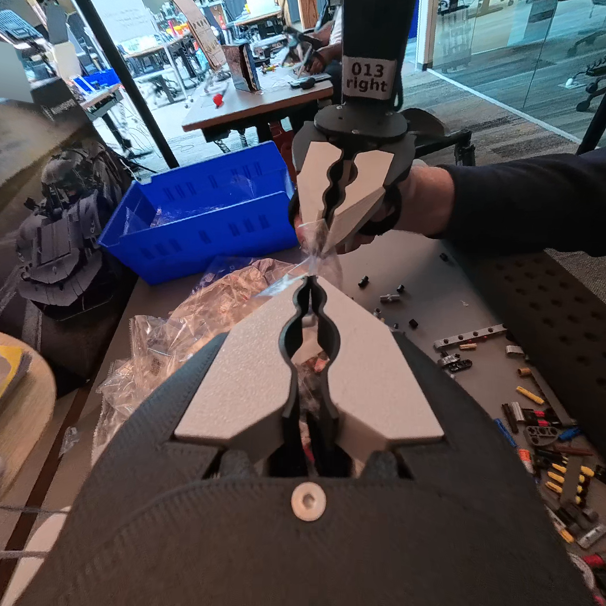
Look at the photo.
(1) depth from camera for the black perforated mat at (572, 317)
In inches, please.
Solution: ~10.5 in
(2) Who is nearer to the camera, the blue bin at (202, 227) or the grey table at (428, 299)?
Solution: the grey table
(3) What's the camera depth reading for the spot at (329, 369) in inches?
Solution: ~3.2 in
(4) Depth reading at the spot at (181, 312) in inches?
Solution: ~14.6 in
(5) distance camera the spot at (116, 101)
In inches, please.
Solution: ~113.6 in
